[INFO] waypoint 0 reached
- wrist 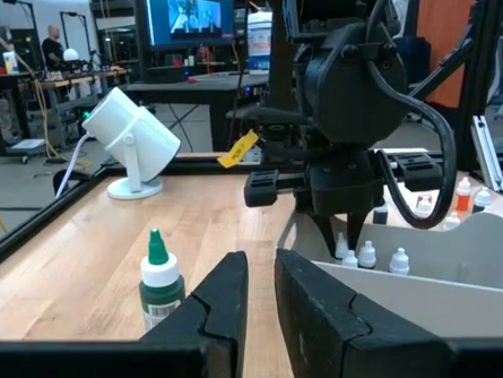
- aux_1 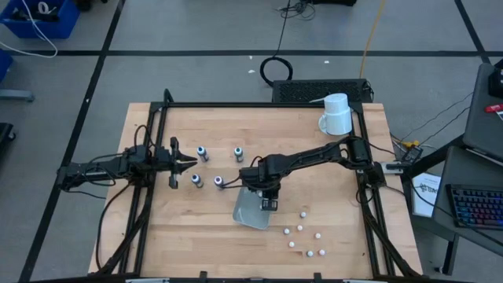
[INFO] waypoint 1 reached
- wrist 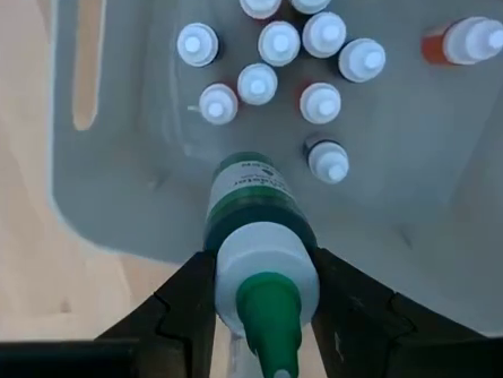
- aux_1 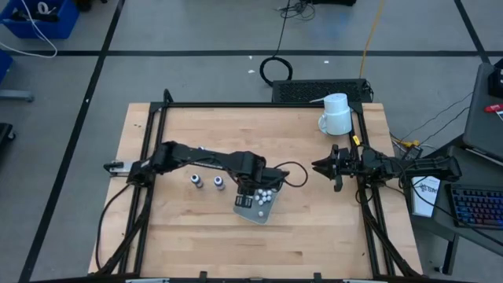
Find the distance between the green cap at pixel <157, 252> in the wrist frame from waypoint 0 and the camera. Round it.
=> About 25 cm
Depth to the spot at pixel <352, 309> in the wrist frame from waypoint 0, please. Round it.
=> About 7 cm
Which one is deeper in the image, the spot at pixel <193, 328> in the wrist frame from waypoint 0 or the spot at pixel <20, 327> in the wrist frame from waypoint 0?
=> The spot at pixel <20, 327> in the wrist frame from waypoint 0
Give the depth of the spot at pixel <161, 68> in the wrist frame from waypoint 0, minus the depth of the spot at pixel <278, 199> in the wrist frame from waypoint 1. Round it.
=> 102 cm
